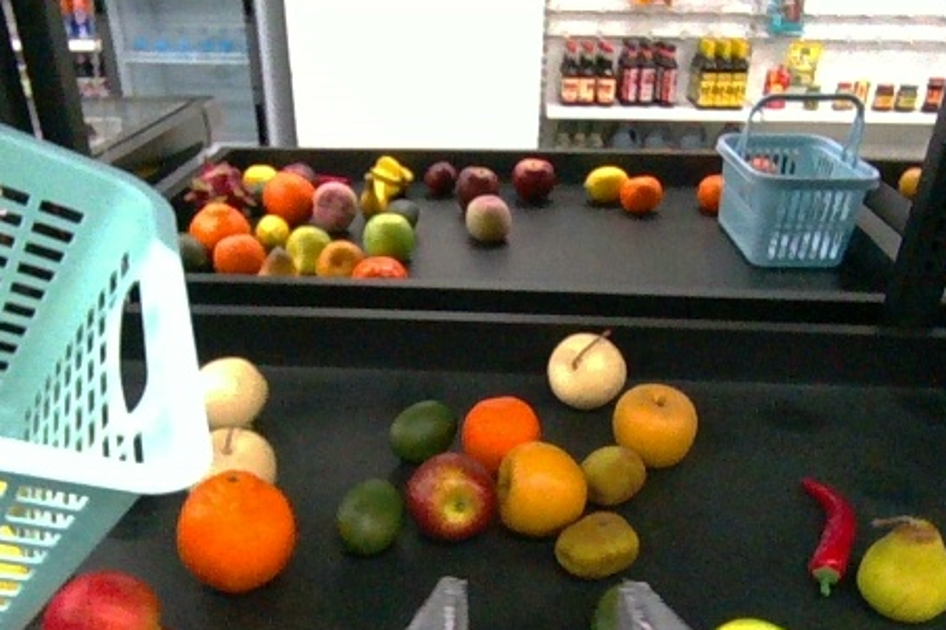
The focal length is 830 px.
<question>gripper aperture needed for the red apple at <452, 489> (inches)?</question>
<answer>~3.2 inches</answer>
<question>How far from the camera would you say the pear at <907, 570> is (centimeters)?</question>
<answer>~65.3 centimeters</answer>
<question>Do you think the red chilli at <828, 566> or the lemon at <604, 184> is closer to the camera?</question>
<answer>the red chilli</answer>
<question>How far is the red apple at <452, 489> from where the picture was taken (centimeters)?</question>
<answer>~74.1 centimeters</answer>
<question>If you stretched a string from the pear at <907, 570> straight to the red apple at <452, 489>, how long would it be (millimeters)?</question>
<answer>~376 millimeters</answer>
